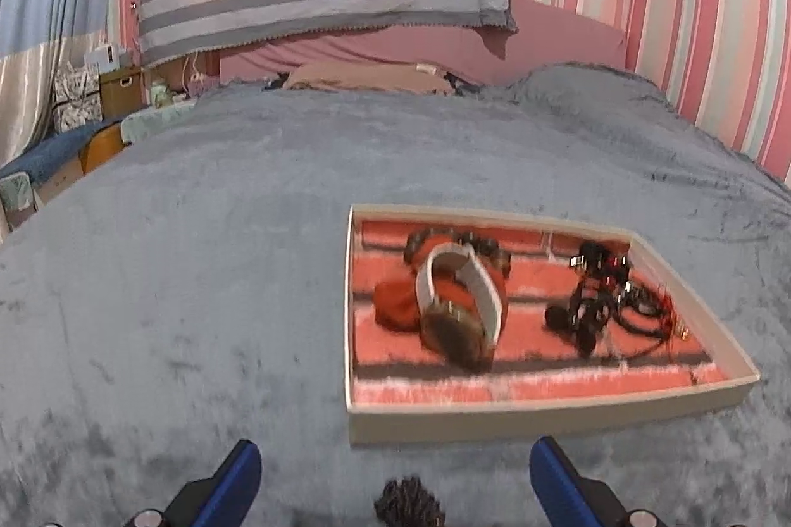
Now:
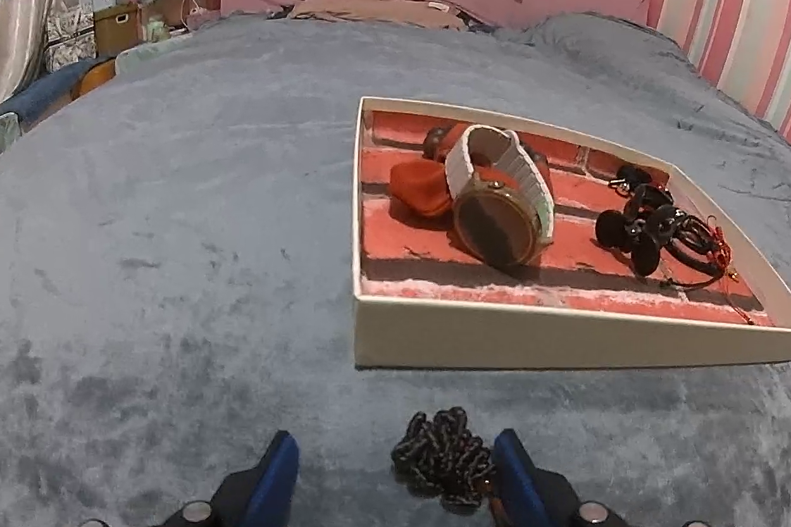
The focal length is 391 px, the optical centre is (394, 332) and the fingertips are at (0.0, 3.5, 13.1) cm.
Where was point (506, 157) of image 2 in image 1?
[465, 269]
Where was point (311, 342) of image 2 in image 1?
[319, 430]
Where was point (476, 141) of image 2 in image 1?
[440, 261]
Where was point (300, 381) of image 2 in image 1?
[313, 457]
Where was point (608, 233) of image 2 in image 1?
[555, 322]
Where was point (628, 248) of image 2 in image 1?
[572, 332]
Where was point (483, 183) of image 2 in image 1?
[440, 306]
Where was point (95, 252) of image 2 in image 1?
[141, 350]
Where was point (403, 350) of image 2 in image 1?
[384, 437]
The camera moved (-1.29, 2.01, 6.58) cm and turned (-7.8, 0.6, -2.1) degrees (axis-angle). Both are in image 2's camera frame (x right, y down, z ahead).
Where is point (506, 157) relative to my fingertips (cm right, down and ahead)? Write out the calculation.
In image 1: (465, 269)
Lens distortion: too large to triangulate
Estimated depth ≈ 20.2 cm
Right of the camera ≈ 6.5 cm
Down from the camera ≈ -10.1 cm
From the fingertips = (right, down, depth) - fingertips = (6.5, -10.1, 20.2) - (0.0, 3.5, 13.1) = (6.5, -13.6, 7.1) cm
Would closing now pinch that exact spot? no
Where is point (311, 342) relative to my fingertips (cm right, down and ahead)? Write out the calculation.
In image 1: (319, 430)
Lens distortion: too large to triangulate
Estimated depth ≈ 14.9 cm
Right of the camera = (x - centre x) × depth / focal length = (311 - 394) × 14.9 / 391 = -3.2 cm
Down from the camera = (y - centre y) × depth / focal length = (342 - 332) × 14.9 / 391 = 0.4 cm
From the fingertips = (right, down, depth) - fingertips = (-3.2, 0.4, 14.9) - (0.0, 3.5, 13.1) = (-3.2, -3.1, 1.8) cm
Would closing now pinch that exact spot? no
